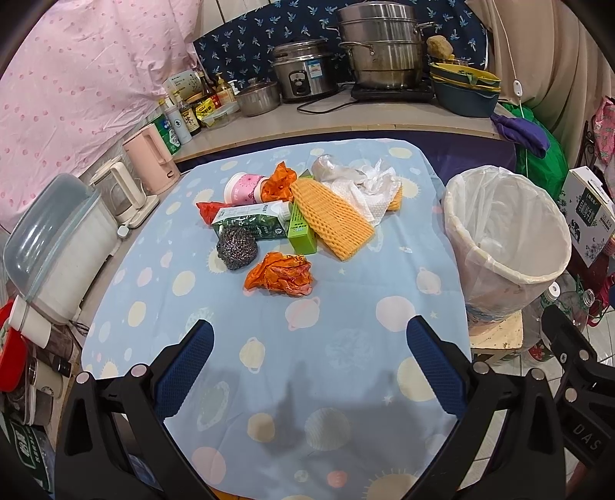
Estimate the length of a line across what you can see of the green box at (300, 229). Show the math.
True span ~ 3.2 cm
Endpoints: (287, 237), (308, 225)
Span in pixels = sqrt((308 - 287)**2 + (237 - 225)**2) = 24 px
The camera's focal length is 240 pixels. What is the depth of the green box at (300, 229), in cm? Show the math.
Depth = focal length * true span / span in pixels = 240 * 3.2 / 24 = 32.0 cm
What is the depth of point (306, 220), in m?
0.31
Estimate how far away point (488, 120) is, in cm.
47.7
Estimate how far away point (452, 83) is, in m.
0.44
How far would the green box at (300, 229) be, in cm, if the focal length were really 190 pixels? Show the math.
Depth = focal length * true span / span in pixels = 190 * 3.2 / 24 = 25.3 cm
